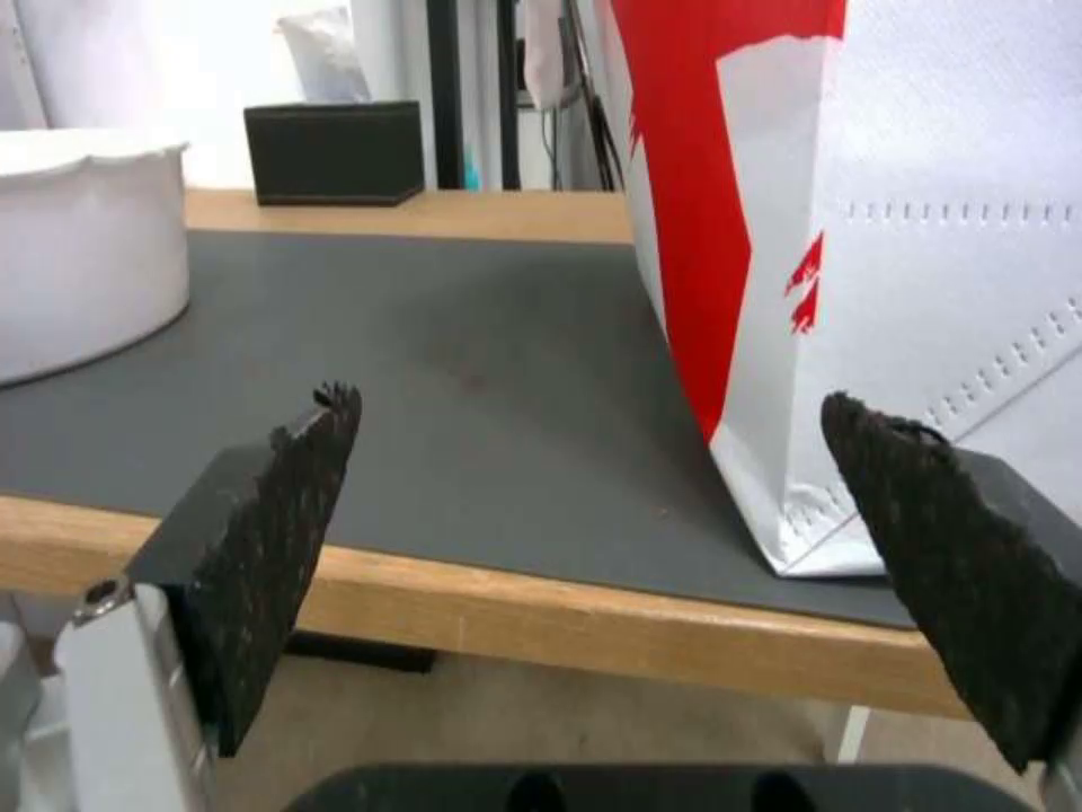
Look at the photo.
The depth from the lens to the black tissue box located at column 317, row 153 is 71.4 centimeters.
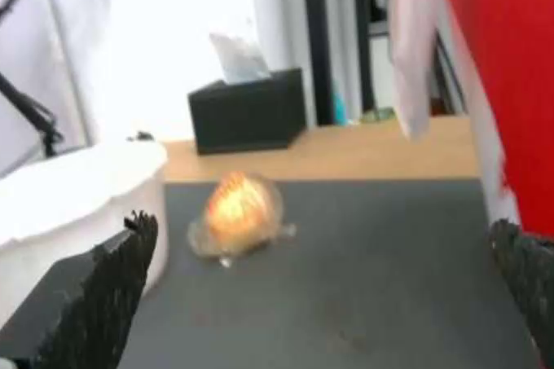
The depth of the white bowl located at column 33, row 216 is 48.0 centimeters.
